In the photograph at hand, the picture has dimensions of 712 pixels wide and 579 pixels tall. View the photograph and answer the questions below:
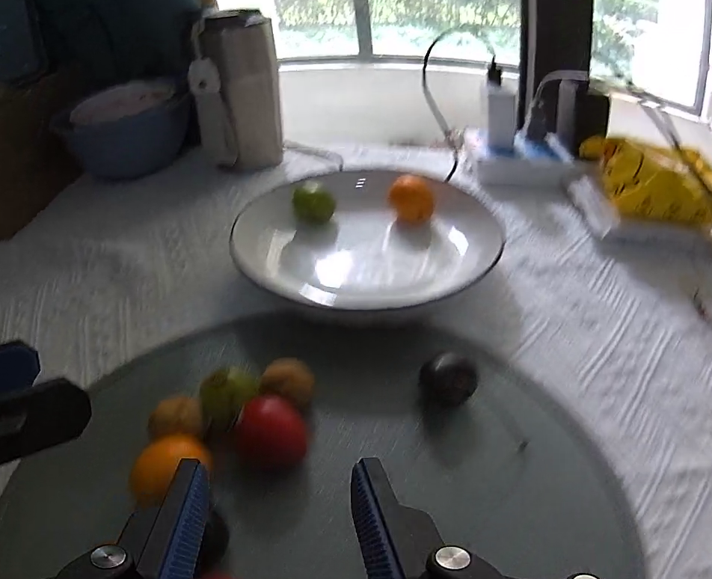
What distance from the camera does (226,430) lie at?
20.3cm

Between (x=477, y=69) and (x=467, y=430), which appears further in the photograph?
(x=477, y=69)

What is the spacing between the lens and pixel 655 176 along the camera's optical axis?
0.960ft

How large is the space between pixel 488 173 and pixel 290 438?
0.31m

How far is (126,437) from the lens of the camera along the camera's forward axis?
20.5 centimetres

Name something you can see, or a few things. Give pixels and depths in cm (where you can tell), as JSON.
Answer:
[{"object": "white plate", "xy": [473, 268]}, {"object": "orange", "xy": [410, 199], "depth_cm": 32.6}, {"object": "grey glass disc", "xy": [547, 474]}]

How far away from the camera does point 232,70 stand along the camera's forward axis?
1.191 feet

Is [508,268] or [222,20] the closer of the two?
[508,268]

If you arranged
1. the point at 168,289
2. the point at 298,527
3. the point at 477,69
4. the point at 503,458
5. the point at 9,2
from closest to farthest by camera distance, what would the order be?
the point at 298,527, the point at 503,458, the point at 168,289, the point at 9,2, the point at 477,69

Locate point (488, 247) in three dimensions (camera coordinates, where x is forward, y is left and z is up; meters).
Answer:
(0.283, -0.084, 0.027)

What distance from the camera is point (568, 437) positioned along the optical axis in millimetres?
200

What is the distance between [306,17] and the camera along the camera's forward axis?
1.73 meters

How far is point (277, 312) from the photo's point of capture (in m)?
0.28

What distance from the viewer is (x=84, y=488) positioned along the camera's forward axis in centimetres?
18.1

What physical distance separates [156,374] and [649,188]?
369 mm

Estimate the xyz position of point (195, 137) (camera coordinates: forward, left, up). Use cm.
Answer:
(49.0, 17.8, 18.1)

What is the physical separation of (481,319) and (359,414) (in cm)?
10.0

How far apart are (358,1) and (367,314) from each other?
182.9 cm
